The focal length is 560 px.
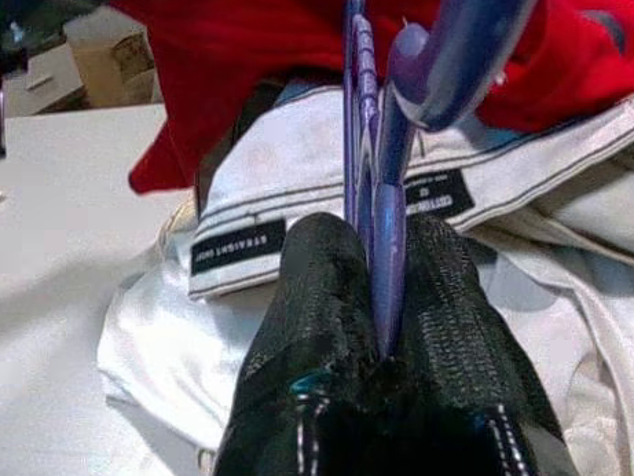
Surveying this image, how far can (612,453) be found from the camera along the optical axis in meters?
0.241

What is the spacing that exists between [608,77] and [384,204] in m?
0.200

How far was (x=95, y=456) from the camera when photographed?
0.337 metres

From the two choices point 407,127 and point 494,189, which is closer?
point 407,127

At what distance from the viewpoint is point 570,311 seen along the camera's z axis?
0.264 metres

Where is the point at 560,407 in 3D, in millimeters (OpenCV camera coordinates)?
(104, 72, 240)

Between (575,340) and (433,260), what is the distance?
8.36 inches

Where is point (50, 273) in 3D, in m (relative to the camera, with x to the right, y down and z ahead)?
(-0.253, 0.033, 0.537)

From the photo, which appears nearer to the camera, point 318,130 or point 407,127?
point 407,127

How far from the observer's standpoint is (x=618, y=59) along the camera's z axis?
0.767 feet

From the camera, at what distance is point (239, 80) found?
10.43 inches

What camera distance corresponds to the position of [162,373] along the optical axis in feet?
1.136

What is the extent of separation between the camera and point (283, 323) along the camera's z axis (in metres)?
0.066

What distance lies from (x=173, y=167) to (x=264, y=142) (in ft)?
0.268

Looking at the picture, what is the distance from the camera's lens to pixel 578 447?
0.238 meters

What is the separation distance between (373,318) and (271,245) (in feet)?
0.583

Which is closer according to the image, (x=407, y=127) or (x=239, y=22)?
(x=407, y=127)

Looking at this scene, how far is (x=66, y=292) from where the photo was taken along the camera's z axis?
500 millimetres

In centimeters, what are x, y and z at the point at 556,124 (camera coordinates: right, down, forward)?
(10.8, -5.1, 24.6)

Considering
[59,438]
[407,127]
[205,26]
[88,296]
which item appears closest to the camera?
[407,127]

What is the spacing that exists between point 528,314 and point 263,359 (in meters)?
0.228

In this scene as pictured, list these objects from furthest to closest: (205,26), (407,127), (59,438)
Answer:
1. (59,438)
2. (205,26)
3. (407,127)

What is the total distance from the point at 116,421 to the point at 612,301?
294mm
